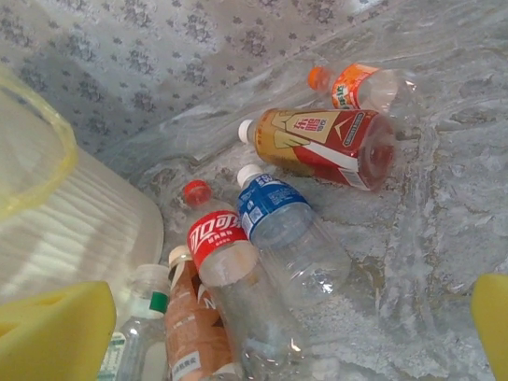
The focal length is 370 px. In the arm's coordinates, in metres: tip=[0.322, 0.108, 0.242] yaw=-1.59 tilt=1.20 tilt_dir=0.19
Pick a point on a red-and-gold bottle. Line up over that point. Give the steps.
Red-and-gold bottle: pixel (320, 143)
Spot straight below the gripper: below the picture
Gap right in the picture ~ -0.052 m
Gap up in the picture ~ 0.198 m
Picture right, in the arm's axes = (cos(yaw), sin(yaw)) = (cos(-1.59), sin(-1.59)) = (-0.019, -1.000)
Picture up, in the arm's axes = (-sin(yaw), cos(yaw)) = (1.000, -0.019)
Move = gap right * picture right + gap up * picture up = -0.052 * (-0.019, -1.000) + 0.198 * (1.000, -0.019) = (0.199, 0.048) m
New position = tip + move = (0.322, 0.108) + (0.199, 0.048) = (0.521, 0.156) m
Length of the move = sqrt(0.199**2 + 0.048**2) = 0.205 m
Lined up before the move (within 0.02 m)? 0.205 >= 0.02, so no
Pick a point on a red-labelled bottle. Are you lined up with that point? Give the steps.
Red-labelled bottle: pixel (218, 251)
Spot straight below the gripper: below the picture
Gap right in the picture ~ -0.166 m
Gap up in the picture ~ 0.120 m
Picture right, in the arm's axes = (cos(yaw), sin(yaw)) = (cos(-1.59), sin(-1.59)) = (-0.019, -1.000)
Picture up, in the arm's axes = (-sin(yaw), cos(yaw)) = (1.000, -0.019)
Move = gap right * picture right + gap up * picture up = -0.166 * (-0.019, -1.000) + 0.120 * (1.000, -0.019) = (0.123, 0.164) m
New position = tip + move = (0.322, 0.108) + (0.123, 0.164) = (0.445, 0.272) m
Length of the move = sqrt(0.123**2 + 0.164**2) = 0.205 m
Lined up (within 0.02 m)? 0.205 >= 0.02, so no
